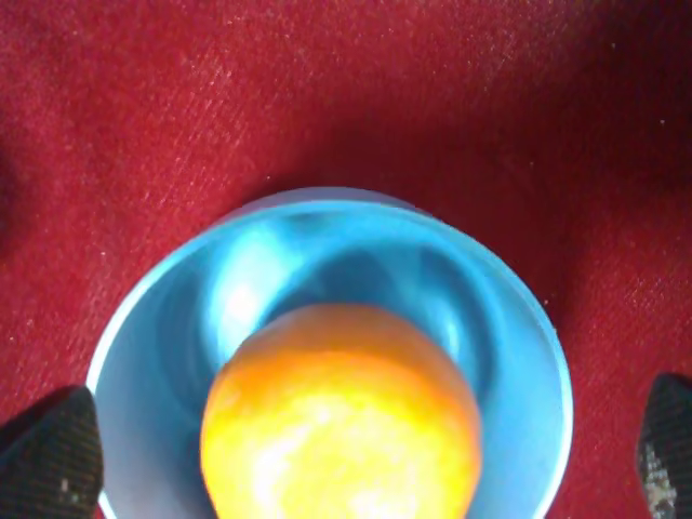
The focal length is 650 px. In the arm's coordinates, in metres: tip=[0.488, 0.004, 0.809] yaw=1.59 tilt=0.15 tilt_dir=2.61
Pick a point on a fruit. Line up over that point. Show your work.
Fruit: at (341, 417)
Where the gripper would land: (353, 345)
Error right in the picture ~ -0.004 m
Error up in the picture ~ -0.013 m
Picture right, in the arm's axes = (cos(yaw), sin(yaw)) = (cos(1.59), sin(1.59)) = (-0.019, 1.000)
Picture up, in the arm's axes = (-sin(yaw), cos(yaw)) = (-1.000, -0.019)
Move = error right * picture right + error up * picture up = -0.004 * (-0.019, 1.000) + (-0.013) * (-1.000, -0.019) = (0.013, -0.004) m
New position = tip + move = (0.488, 0.004) + (0.013, -0.004) = (0.501, 0.000) m
Distance to move = sqrt(0.013**2 + (-0.004)**2) = 0.014 m
Lined up before moving (within 0.02 m)? 0.014 < 0.02, so yes
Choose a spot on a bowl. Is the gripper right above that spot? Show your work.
Bowl: at (519, 323)
Where the gripper would land: (353, 345)
Error right in the picture ~ 0.045 m
Error up in the picture ~ -0.002 m
Picture right, in the arm's axes = (cos(yaw), sin(yaw)) = (cos(1.59), sin(1.59)) = (-0.019, 1.000)
Picture up, in the arm's axes = (-sin(yaw), cos(yaw)) = (-1.000, -0.019)
Move = error right * picture right + error up * picture up = 0.045 * (-0.019, 1.000) + (-0.002) * (-1.000, -0.019) = (0.001, 0.045) m
New position = tip + move = (0.488, 0.004) + (0.001, 0.045) = (0.489, 0.049) m
Distance to move = sqrt(0.001**2 + 0.045**2) = 0.045 m
Lined up (within 0.02 m)? 0.045 >= 0.02, so no
